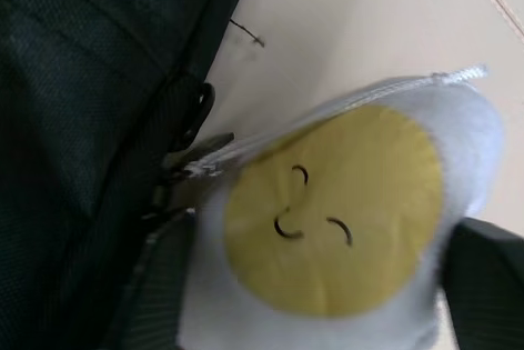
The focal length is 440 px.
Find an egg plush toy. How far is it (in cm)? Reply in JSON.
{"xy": [323, 232], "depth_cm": 9.1}
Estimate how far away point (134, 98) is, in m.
0.093
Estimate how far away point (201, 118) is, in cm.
11.7
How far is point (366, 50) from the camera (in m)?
0.158
